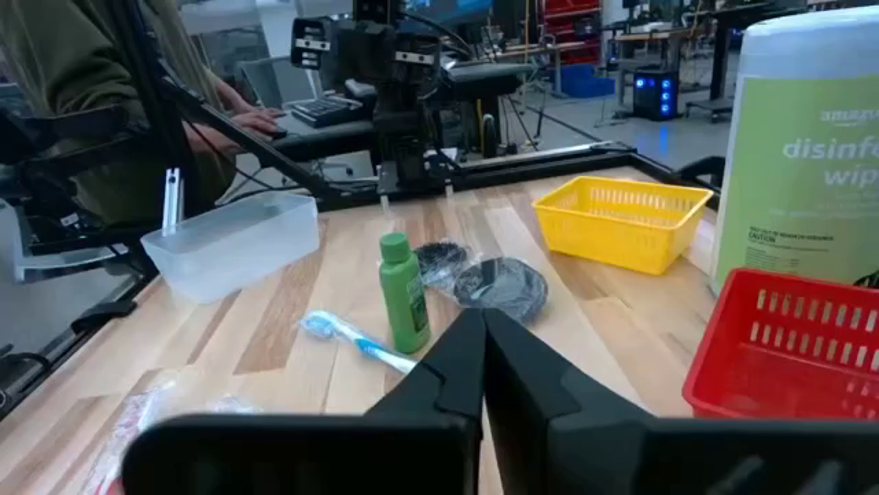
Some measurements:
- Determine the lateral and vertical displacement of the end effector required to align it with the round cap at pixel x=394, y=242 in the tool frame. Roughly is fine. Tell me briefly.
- Go 5 cm to the left and 6 cm down.
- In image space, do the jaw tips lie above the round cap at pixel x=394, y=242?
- No.
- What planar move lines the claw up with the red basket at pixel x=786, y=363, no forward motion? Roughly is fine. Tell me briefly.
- About 23 cm to the right and 12 cm down.
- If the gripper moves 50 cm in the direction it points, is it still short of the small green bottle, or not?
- No
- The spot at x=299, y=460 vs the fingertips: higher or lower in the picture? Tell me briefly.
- In the picture, the spot at x=299, y=460 appears lower than the fingertips.
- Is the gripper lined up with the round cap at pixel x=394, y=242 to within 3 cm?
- No
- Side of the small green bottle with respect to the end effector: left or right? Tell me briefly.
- Pretty sure it's left.
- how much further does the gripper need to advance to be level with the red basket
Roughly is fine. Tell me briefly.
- The red basket: 16 cm.
